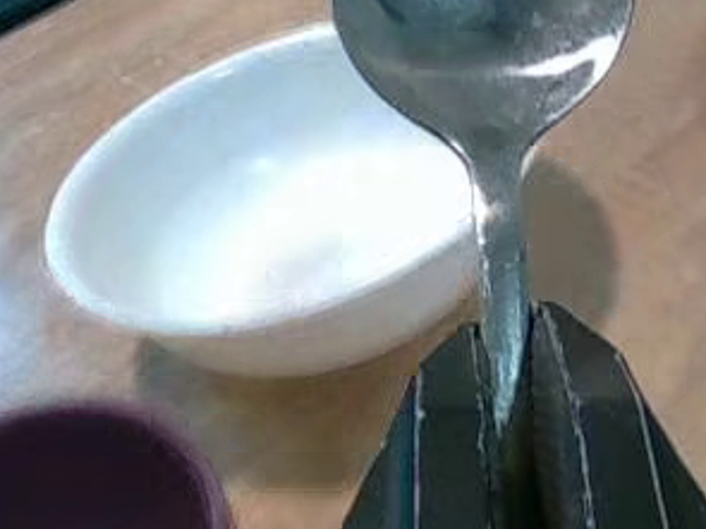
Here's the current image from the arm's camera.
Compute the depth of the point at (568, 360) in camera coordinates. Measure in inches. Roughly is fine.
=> About 4in.
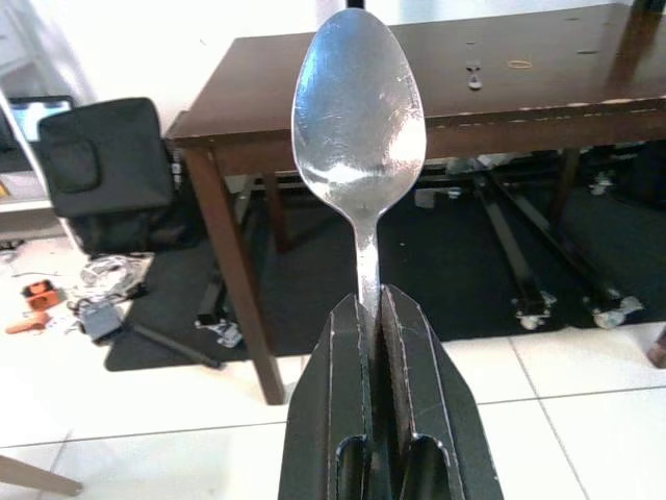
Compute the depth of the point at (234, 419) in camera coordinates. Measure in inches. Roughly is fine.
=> About 36in.
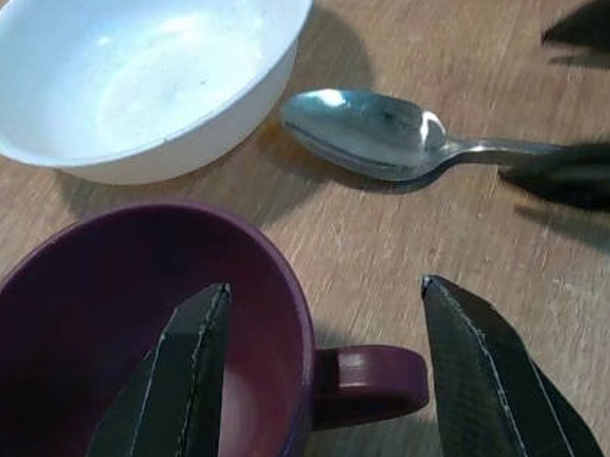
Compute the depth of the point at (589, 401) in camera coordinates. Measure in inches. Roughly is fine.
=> About 7in.
